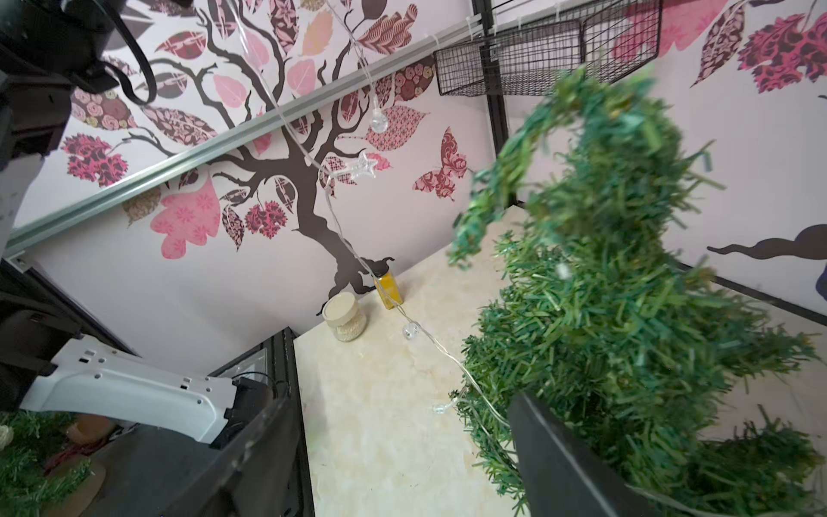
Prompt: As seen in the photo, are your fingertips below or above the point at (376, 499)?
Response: In the photo, the fingertips are above the point at (376, 499).

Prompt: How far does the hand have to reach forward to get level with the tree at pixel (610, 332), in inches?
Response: That'd be 2.2in.

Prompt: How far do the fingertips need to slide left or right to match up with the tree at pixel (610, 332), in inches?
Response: 4.2in to the right or so.

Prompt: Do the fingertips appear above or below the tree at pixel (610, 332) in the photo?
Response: In the photo, the fingertips are below the tree at pixel (610, 332).

